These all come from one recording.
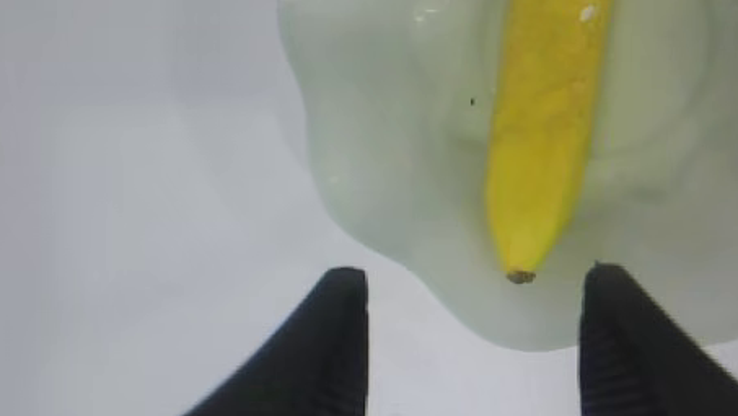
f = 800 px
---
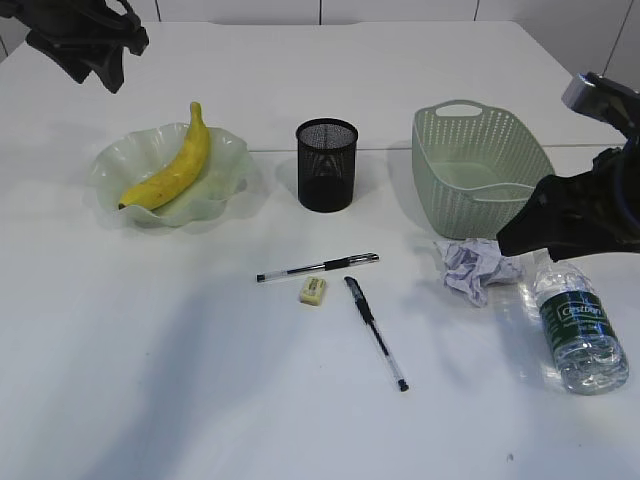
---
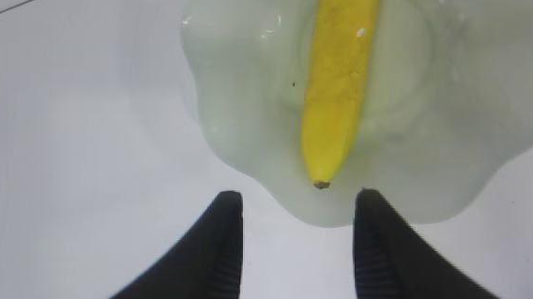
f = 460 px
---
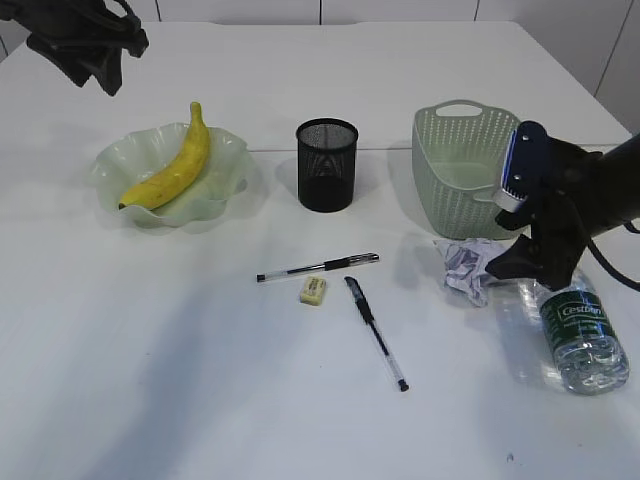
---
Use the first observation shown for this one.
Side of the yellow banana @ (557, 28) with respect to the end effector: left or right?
Right
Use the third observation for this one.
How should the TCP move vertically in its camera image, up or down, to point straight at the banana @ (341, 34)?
Up
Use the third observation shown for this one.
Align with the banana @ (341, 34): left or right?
Right
